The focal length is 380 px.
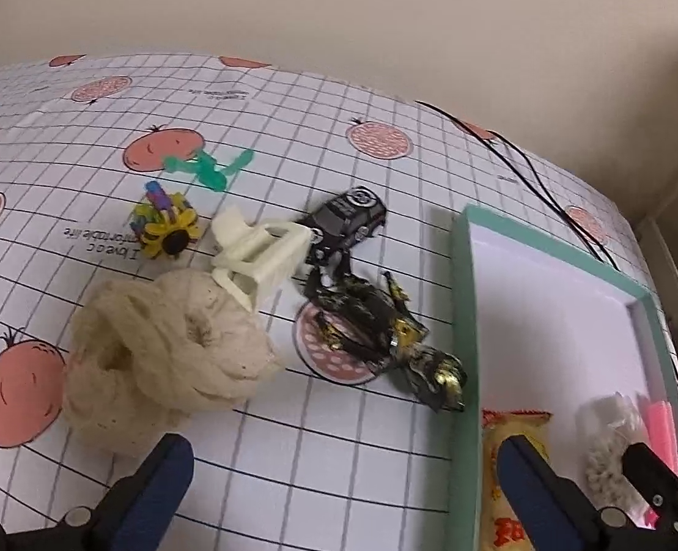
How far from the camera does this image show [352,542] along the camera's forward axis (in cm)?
14.3

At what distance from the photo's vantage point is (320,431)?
0.574 ft

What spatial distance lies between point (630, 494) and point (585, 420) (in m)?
0.07

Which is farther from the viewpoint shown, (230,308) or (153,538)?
(230,308)

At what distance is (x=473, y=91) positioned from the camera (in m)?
0.44

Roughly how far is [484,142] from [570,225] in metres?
0.14

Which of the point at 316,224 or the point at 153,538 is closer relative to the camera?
the point at 153,538

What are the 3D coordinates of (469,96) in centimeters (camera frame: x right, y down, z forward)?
(17.1, -24.5, 44.3)

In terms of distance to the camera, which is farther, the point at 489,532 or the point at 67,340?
the point at 67,340

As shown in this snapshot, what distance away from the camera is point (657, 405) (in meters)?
0.21

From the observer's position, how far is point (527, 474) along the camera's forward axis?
0.08 meters

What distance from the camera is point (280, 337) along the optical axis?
20.2 centimetres

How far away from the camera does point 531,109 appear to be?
17.01 inches

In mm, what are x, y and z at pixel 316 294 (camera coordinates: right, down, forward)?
(-13, 11, 210)

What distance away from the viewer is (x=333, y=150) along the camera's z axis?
1.051 feet

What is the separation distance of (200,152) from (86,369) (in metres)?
0.20

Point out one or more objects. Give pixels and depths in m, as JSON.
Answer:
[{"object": "cream plastic comb", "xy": [258, 255], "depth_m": 0.198}, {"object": "black toy car", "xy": [347, 218], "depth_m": 0.230}, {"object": "sunflower clip", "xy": [167, 227], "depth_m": 0.193}]

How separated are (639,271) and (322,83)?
0.45m
